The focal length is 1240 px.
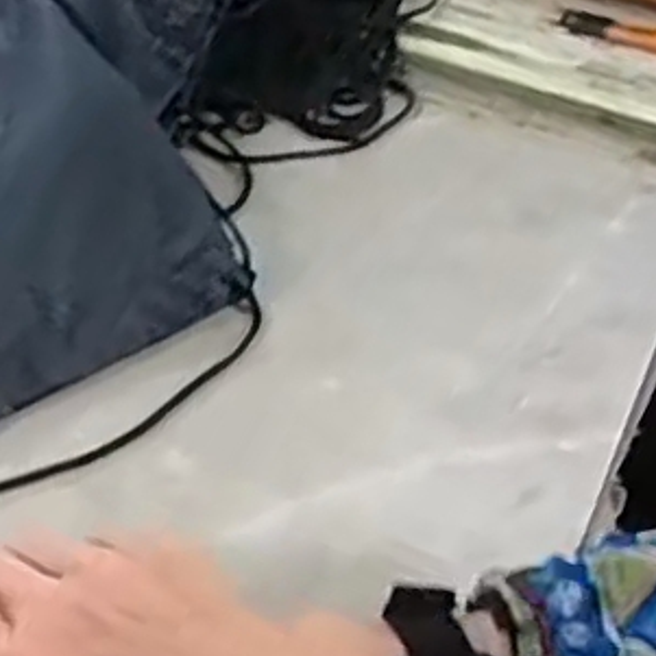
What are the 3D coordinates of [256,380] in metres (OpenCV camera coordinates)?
(-0.032, 0.023, 0.548)

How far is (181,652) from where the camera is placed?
37.3cm

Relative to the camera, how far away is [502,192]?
0.636 m

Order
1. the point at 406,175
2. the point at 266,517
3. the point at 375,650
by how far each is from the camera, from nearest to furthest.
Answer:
the point at 375,650 → the point at 266,517 → the point at 406,175

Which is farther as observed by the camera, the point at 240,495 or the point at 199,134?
the point at 199,134

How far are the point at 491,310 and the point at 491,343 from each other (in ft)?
0.065

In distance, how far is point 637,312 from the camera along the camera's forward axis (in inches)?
23.15

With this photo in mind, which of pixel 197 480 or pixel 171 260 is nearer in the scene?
pixel 197 480

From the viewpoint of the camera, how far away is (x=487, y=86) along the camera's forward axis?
2.282 ft

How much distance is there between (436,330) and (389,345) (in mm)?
24

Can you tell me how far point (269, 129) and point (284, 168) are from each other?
33 mm

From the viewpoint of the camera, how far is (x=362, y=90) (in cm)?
70.5

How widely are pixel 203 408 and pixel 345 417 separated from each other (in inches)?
2.42

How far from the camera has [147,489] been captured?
19.91 inches

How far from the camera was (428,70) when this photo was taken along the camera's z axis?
0.703m

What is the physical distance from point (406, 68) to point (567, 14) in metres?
0.108

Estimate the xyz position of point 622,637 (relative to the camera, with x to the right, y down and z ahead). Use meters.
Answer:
(0.089, 0.094, 0.375)

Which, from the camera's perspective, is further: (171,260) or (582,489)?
(171,260)

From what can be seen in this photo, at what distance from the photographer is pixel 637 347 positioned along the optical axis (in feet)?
1.875

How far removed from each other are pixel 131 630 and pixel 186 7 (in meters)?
0.373

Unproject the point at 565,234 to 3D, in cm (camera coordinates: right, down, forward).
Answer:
(12.0, -4.8, 62.5)

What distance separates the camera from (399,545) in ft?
1.607

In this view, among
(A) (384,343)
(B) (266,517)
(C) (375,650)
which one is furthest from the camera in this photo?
(A) (384,343)
